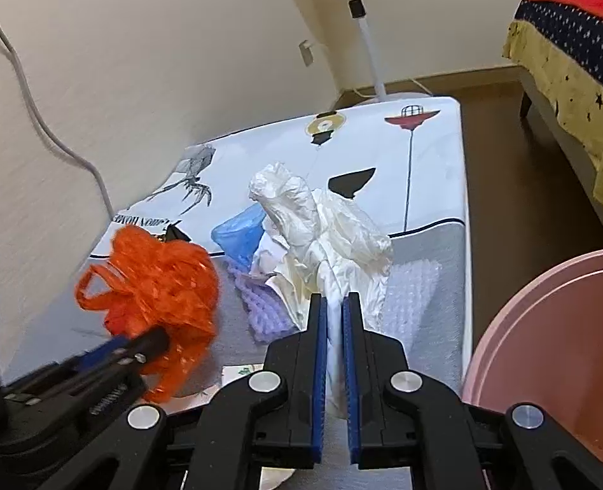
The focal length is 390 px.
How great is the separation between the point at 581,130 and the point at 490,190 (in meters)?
0.428

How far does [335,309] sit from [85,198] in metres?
0.502

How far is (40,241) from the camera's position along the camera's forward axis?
0.428 m

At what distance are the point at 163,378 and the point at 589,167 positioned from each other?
0.656 meters

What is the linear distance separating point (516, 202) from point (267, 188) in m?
0.897

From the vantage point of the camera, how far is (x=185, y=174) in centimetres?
64.6

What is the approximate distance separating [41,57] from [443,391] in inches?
23.03

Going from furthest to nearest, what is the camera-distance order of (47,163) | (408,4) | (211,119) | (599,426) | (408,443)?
(408,4) → (211,119) → (47,163) → (599,426) → (408,443)

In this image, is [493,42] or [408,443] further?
[493,42]

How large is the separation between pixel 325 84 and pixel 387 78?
267mm

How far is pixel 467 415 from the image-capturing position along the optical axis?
69 millimetres

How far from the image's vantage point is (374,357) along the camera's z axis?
0.093 meters

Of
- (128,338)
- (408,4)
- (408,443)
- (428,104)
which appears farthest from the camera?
(408,4)

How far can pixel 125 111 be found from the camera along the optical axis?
56.6cm

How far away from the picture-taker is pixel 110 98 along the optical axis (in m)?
0.535

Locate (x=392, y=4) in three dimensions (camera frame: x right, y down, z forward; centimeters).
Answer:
(33.8, -91.5, 126.4)

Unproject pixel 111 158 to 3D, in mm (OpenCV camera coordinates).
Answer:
(-295, -127, 543)

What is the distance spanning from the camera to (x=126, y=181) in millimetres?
572

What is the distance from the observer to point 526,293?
0.237m

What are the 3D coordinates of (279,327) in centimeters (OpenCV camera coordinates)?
(-1.6, 6.0, 28.2)

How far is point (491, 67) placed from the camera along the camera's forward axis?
4.344ft

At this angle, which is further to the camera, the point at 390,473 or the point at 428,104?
the point at 428,104

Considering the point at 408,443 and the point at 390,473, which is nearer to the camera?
the point at 408,443
